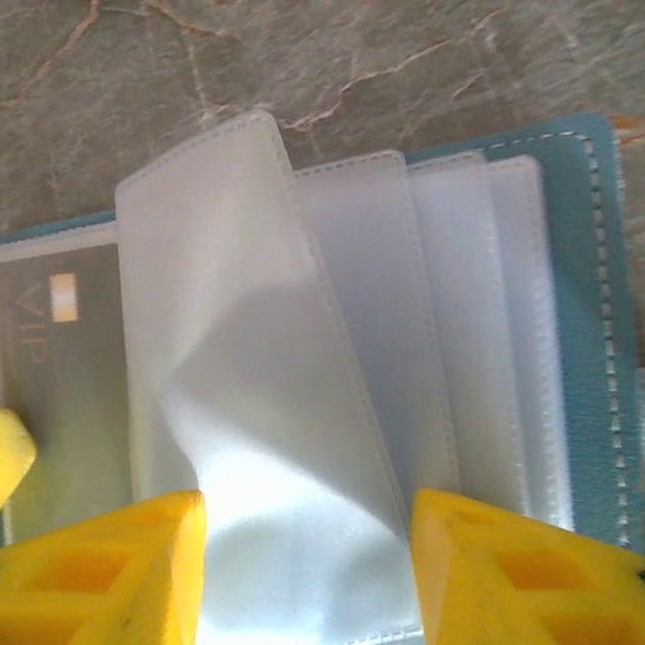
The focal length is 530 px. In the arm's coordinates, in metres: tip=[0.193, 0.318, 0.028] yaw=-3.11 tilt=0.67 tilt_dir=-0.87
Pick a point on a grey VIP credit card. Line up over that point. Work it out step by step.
Grey VIP credit card: at (57, 335)
Spot straight below the gripper: (314, 513)
Error right in the picture ≈ -0.070 m
Error up in the picture ≈ 0.033 m
Picture right, in the arm's axes = (cos(yaw), sin(yaw)) = (cos(-3.11), sin(-3.11)) = (-1.000, -0.032)
Picture up, in the arm's axes = (-sin(yaw), cos(yaw)) = (0.032, -1.000)
Move = error right × picture right + error up × picture up = -0.070 × (-1.000, -0.032) + 0.033 × (0.032, -1.000) = (0.071, -0.031) m
Goal = tip + move = (0.193, 0.318) + (0.071, -0.031) = (0.264, 0.287) m
Distance to move = √(0.071² + (-0.031)²) = 0.077 m
Lined up to begin with (within 0.02 m)? 0.077 ≥ 0.02, so no
